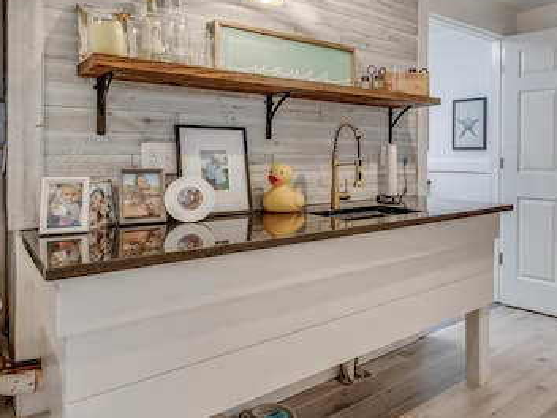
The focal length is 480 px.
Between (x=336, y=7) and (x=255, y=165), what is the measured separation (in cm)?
91

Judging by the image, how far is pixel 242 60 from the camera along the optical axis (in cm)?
204

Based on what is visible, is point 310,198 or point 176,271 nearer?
point 176,271

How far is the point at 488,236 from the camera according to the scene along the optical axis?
2.14 meters

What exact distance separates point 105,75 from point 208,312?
86 centimetres

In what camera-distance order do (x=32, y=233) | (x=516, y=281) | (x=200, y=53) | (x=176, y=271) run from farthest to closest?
(x=516, y=281) → (x=200, y=53) → (x=32, y=233) → (x=176, y=271)

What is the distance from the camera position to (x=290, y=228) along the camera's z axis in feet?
5.45

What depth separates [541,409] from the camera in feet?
6.67

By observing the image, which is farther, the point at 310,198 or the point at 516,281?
the point at 516,281

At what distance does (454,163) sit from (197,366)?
131 inches

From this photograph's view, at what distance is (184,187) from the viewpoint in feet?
5.82

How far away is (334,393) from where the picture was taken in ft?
7.69

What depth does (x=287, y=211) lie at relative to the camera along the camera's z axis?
6.64ft

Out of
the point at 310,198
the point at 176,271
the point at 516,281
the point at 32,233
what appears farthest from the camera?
the point at 516,281

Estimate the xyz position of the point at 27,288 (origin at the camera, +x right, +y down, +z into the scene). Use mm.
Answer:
(-784, 246, 1762)

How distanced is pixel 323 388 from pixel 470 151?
2.52m

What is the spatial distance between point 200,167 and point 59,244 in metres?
0.66

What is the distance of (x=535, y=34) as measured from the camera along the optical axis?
3008 mm

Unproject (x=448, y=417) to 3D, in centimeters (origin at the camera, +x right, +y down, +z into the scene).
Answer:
(73, 88, 205)

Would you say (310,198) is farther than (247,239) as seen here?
Yes

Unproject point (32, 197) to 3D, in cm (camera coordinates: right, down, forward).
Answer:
(-77, -5, 172)

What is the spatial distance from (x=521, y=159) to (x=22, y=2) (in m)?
2.99

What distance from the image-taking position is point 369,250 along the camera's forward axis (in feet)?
5.59
